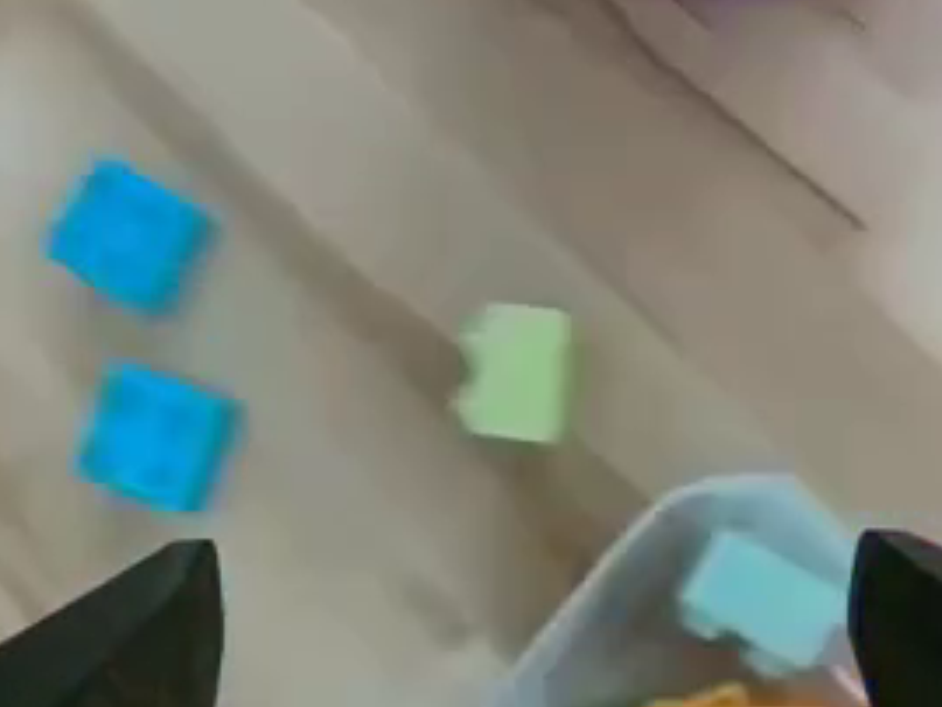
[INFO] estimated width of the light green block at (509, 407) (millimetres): 23
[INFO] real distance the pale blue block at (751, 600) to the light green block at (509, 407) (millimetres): 70
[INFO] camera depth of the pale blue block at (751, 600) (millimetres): 251
